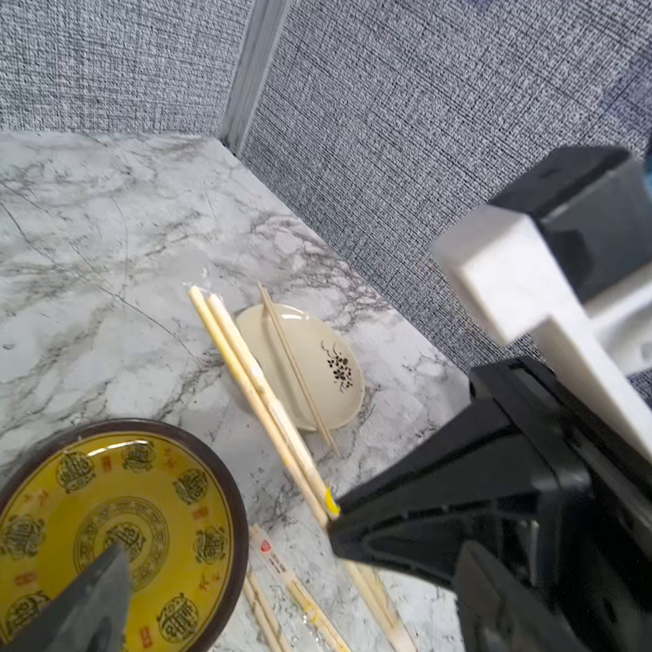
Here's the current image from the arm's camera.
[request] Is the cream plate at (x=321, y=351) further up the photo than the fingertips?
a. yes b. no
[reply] a
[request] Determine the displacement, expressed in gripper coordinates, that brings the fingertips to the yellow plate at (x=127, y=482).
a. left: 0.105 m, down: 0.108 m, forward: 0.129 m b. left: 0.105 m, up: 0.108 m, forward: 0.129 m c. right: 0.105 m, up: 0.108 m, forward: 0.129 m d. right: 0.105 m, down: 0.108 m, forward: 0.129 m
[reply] a
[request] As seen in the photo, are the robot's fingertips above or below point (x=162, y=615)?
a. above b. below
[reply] a
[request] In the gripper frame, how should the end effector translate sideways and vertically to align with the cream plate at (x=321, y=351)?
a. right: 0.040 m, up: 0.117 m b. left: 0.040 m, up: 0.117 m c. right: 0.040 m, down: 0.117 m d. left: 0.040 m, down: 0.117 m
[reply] c
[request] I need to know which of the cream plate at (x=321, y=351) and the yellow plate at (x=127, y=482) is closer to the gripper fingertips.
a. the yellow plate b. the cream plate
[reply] a
